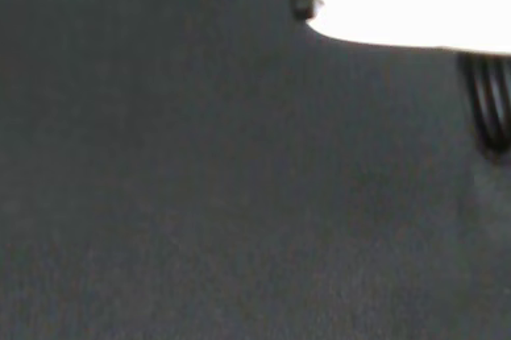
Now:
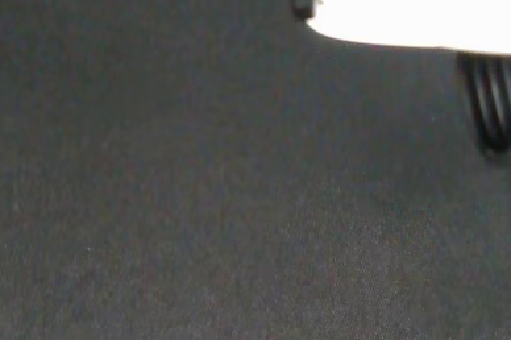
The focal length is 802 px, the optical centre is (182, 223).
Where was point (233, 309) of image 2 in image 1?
[236, 318]
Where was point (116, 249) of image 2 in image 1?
[137, 270]
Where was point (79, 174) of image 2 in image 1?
[106, 208]
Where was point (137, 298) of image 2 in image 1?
[155, 311]
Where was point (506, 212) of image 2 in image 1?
[456, 234]
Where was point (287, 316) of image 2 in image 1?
[281, 324]
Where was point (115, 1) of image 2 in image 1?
[135, 67]
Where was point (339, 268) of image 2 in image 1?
[322, 282]
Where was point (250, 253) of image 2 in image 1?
[249, 271]
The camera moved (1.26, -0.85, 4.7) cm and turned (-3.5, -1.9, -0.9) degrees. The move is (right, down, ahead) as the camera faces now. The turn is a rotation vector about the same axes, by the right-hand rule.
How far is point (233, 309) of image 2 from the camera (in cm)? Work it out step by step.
In image 1: (236, 318)
Lens distortion: small
Corrected for the turn = (236, 318) rotated by (3.5, 1.9, 0.9) degrees = (261, 270)
Disparity in y = 270 - 309 = -39 px
Pixels from centre = 270 - 223 = 47 px
Depth = (focal length * move down - pixels from centre * move ahead) / disparity = (802 * (-0.85) - 47 * 4.7) / (-39) = (-681.7 - 220.9) / (-39) = -902.6 / (-39) = 23.1 cm
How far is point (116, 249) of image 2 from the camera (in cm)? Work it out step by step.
In image 1: (137, 270)
Lens distortion: small
Corrected for the turn = (137, 270) rotated by (3.5, 1.9, 0.9) degrees = (163, 220)
Disparity in x = 163 - 116 = 47 px
Pixels from centre = 163 - 182 = -19 px
Depth = (focal length * move right - pixels from centre * move ahead) / disparity = (802 * 1.26 - (-19) * 4.7) / 47 = (1010.52 - (-89.3)) / 47 = 1099.82 / 47 = 23.4 cm
